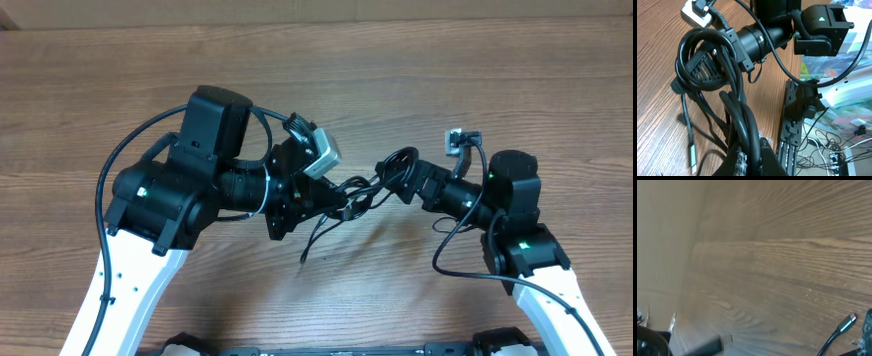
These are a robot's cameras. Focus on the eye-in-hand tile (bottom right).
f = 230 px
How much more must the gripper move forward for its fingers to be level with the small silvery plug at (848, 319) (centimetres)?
15 cm more.
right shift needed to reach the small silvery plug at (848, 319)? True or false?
True
